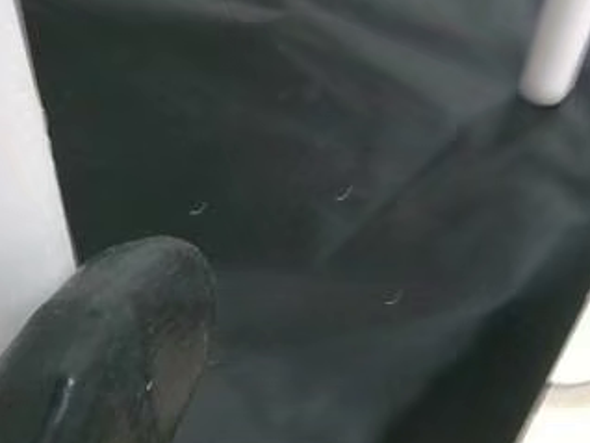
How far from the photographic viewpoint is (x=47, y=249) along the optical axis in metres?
0.08

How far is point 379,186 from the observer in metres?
0.30

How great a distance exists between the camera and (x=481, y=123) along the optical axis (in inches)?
13.47

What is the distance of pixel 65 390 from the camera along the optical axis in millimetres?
64

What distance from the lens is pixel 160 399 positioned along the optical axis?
7.8cm

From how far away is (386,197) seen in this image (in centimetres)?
29.9

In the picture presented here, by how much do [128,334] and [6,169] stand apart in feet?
0.07

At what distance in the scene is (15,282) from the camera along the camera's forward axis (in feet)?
0.27

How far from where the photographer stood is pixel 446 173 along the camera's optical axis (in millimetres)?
317

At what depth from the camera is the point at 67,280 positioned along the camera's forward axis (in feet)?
0.27

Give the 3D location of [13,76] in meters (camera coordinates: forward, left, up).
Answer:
(0.074, 0.027, 0.014)

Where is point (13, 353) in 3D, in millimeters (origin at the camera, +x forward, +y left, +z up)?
(70, 25, -12)

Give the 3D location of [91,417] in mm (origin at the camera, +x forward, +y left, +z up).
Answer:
(64, 17, -16)
